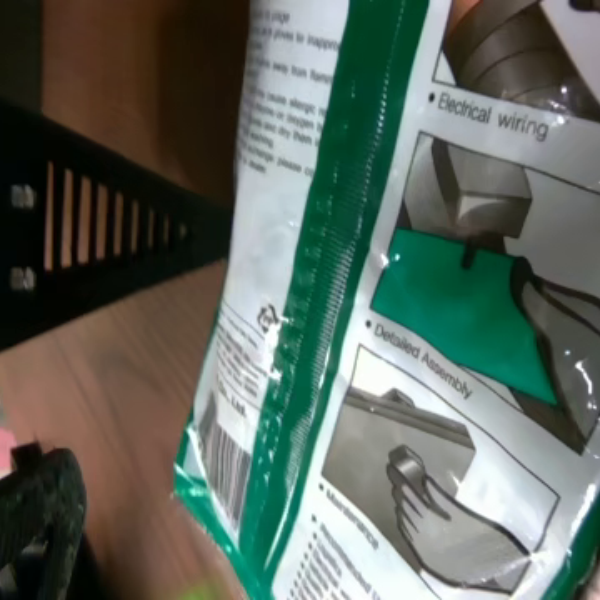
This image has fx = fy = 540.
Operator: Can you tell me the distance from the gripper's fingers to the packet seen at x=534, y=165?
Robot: Roughly 0.066 meters
